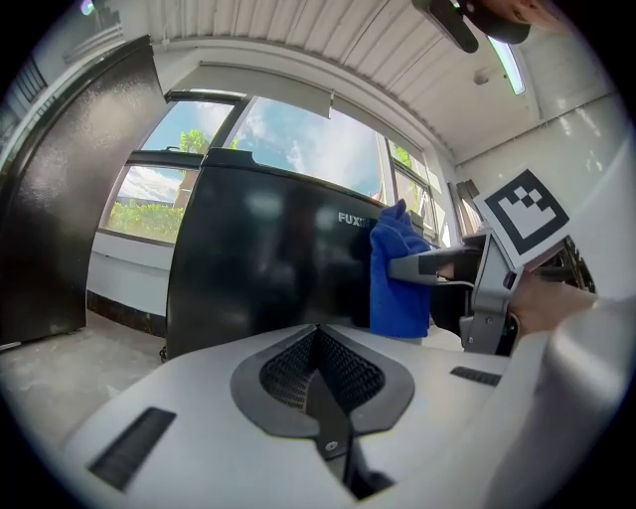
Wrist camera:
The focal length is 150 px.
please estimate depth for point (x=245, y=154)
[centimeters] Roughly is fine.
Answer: Approximately 16 cm.
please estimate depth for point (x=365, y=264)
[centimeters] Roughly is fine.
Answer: Approximately 20 cm.
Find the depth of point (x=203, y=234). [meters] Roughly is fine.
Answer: Approximately 0.14 m.
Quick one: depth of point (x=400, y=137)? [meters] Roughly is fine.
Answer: Approximately 1.79 m.
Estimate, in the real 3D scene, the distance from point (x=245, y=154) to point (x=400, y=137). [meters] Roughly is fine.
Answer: Approximately 2.68 m.
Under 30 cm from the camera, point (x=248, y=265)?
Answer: Yes.
